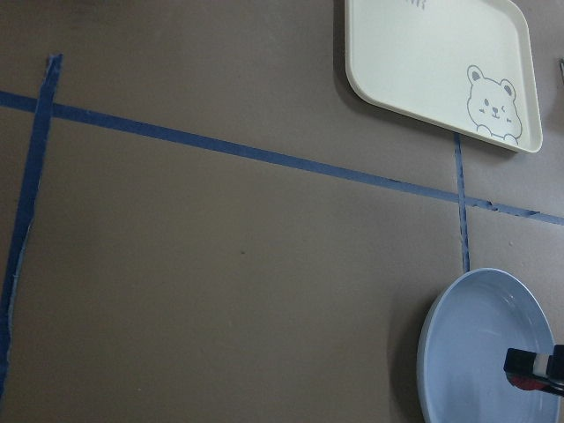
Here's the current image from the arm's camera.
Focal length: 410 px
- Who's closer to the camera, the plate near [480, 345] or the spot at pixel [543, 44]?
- The plate near [480, 345].
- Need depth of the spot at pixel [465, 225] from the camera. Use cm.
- 43.9 cm.
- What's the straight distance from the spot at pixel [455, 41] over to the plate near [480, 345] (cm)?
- 34.5 cm.
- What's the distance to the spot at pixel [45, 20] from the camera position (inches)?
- 11.0 in.
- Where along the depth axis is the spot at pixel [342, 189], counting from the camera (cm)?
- 37.0 cm.
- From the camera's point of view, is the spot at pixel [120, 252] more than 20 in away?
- No.
